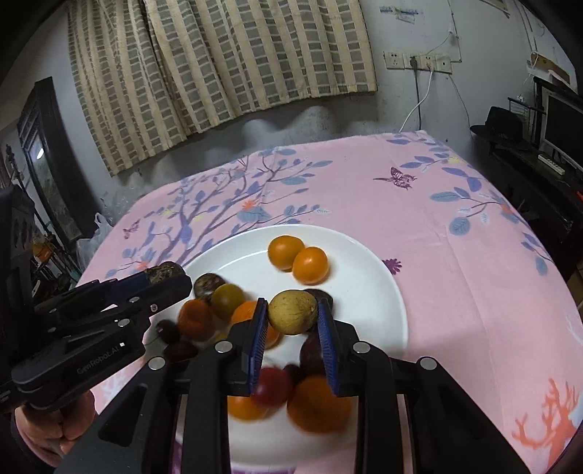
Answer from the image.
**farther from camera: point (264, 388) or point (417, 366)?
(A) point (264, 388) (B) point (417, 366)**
(A) point (264, 388)

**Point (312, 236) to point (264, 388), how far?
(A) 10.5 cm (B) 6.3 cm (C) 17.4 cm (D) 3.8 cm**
(C) 17.4 cm

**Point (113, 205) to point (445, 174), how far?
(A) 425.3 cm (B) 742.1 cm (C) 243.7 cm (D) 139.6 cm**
(D) 139.6 cm

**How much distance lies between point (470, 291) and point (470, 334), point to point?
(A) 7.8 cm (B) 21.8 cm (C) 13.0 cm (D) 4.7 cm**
(D) 4.7 cm

